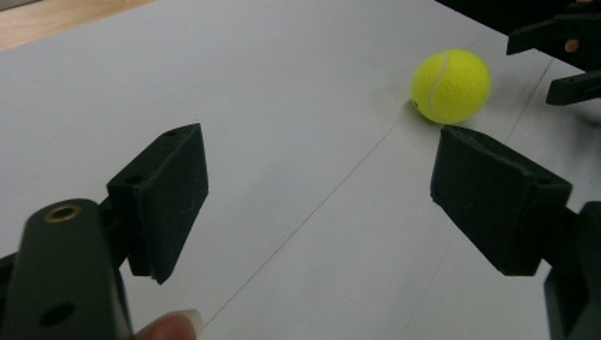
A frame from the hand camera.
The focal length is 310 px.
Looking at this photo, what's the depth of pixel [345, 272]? 8.0 in
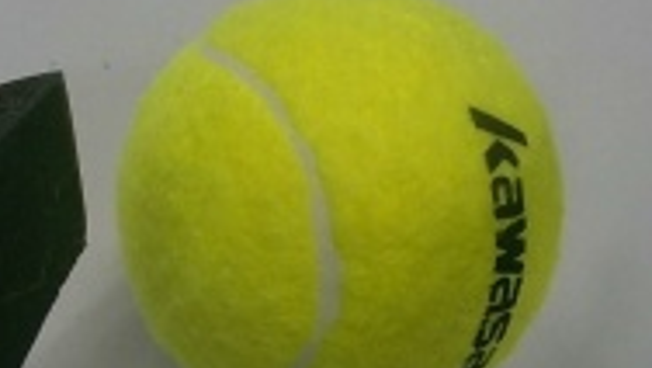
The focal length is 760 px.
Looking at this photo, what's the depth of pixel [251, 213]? 3.5 in
